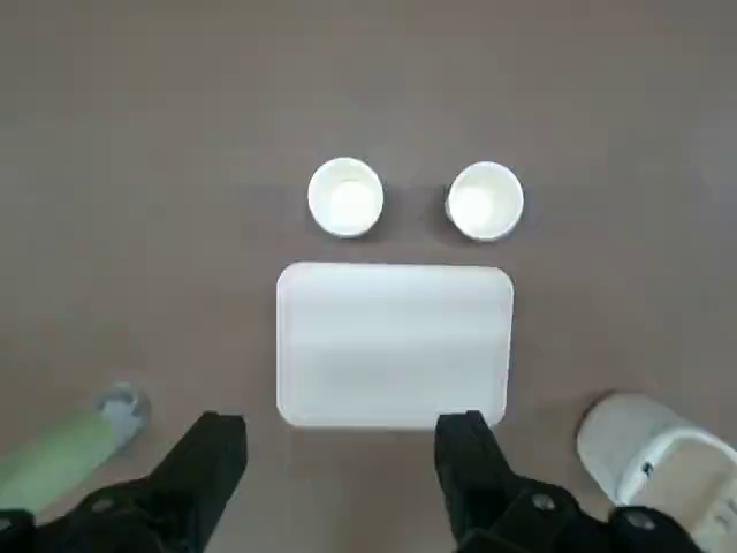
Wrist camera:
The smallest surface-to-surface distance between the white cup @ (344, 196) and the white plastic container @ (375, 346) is 0.038 m.
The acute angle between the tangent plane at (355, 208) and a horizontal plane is 2°.
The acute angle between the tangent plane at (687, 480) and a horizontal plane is 18°.
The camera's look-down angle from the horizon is 84°.
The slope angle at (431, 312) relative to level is 0°.
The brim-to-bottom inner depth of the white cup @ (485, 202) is 0.103 m.
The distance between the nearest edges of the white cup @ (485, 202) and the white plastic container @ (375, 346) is 0.038 m.
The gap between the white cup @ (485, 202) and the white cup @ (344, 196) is 0.083 m.
